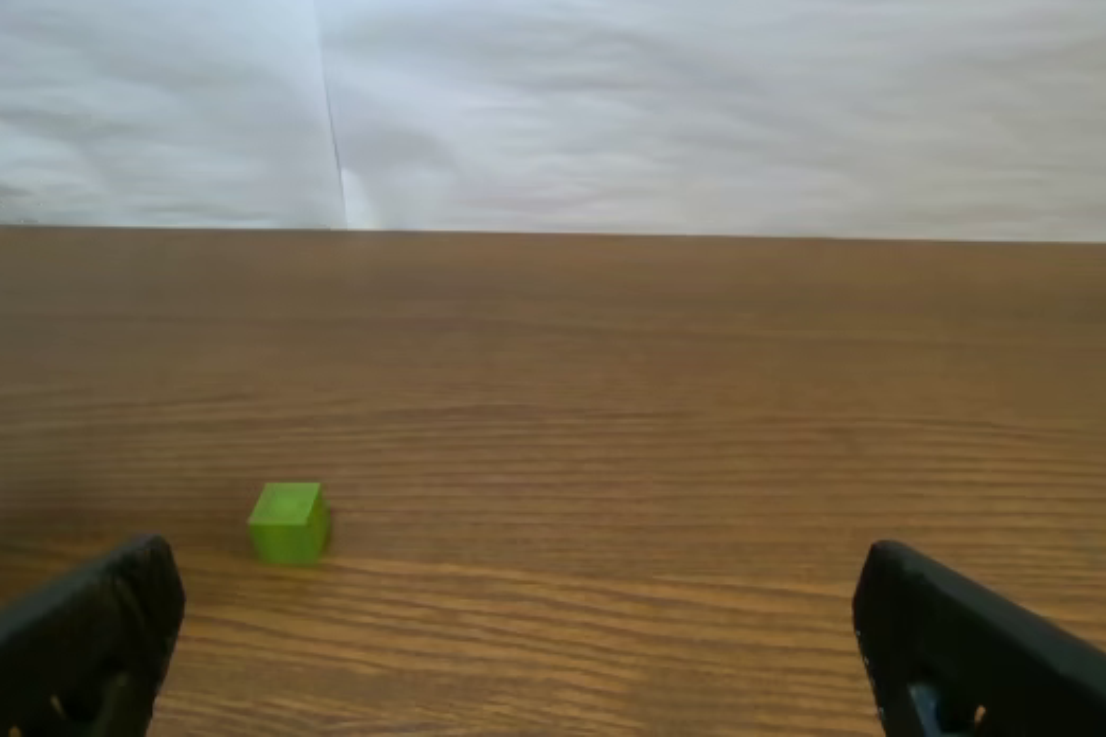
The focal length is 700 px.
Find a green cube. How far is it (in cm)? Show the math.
Location: (289, 522)
Opposite edges: (248, 523), (327, 523)
Size in the image = 327 - 248 = 79 px
Real size: about 3.4 cm
Distance = focal length * real size / size in the image = 700 * 3.4 / 79 = 30.1 cm
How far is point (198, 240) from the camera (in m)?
0.646
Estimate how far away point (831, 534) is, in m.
0.323
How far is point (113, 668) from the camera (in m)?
0.084
